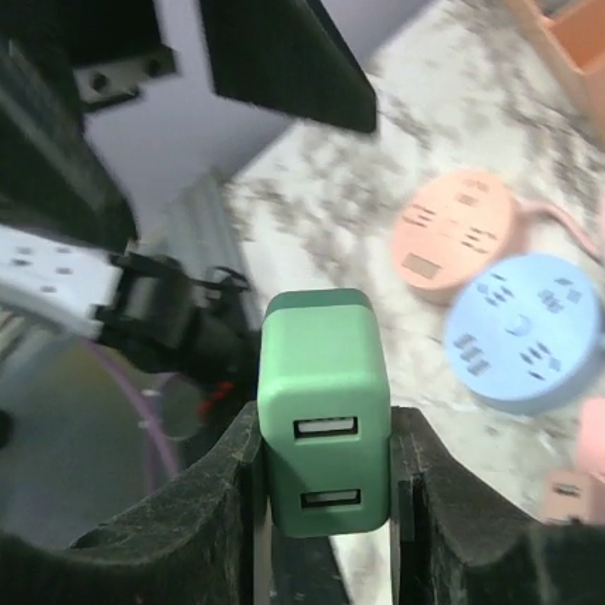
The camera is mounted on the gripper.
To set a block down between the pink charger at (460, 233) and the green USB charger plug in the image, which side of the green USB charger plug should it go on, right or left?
right
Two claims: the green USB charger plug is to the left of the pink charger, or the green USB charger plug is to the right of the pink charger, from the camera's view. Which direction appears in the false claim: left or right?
right
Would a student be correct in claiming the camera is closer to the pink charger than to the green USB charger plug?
no
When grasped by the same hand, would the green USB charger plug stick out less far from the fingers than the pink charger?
yes
